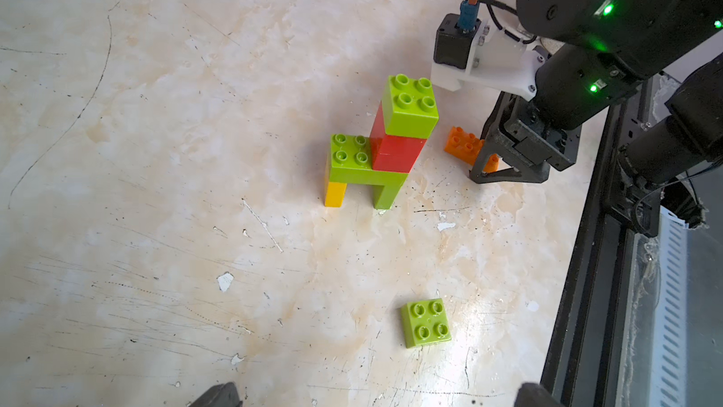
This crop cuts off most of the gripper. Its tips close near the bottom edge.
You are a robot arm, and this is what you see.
### How far does the small lime-green brick @ (426,322) sit to either side of the jaws? Roughly is fine.
4 cm right

### How far does the hand need to go straight ahead to be even with the small lime-green brick @ (426,322)? Roughly is fine.
12 cm

